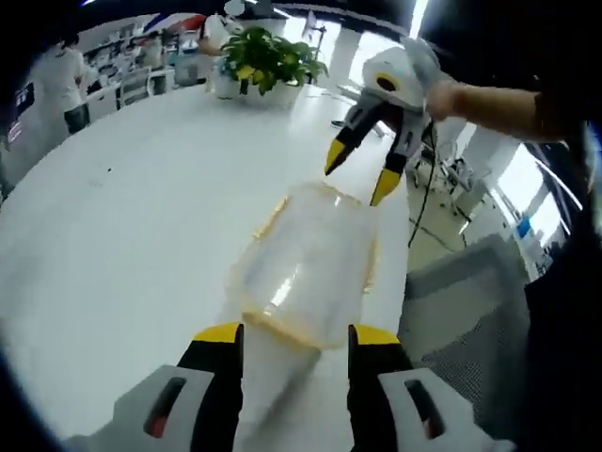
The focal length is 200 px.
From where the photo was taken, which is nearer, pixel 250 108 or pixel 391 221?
pixel 391 221

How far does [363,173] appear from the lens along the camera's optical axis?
0.469 metres

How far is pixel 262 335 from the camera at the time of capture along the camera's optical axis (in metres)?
0.183

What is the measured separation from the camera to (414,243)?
1.734m

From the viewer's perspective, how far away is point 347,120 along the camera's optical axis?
8.76 inches

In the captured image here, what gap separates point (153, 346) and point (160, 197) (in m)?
0.220

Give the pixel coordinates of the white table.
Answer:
(122,246)

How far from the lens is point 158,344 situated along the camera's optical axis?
14.0 centimetres

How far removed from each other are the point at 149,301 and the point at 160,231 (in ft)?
0.327

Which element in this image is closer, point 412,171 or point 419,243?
point 419,243

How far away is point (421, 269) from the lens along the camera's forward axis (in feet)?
0.912

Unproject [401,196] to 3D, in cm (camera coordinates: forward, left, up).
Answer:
(45.9, -26.5, 9.5)

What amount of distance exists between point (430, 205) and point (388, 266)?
280.9cm

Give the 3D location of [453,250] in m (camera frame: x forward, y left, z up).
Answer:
(1.926, -1.941, -0.205)

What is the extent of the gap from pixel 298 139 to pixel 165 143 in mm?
346

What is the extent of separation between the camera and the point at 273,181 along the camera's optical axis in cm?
34.8

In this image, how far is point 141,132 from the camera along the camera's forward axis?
373mm

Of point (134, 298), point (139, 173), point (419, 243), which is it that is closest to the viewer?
point (134, 298)
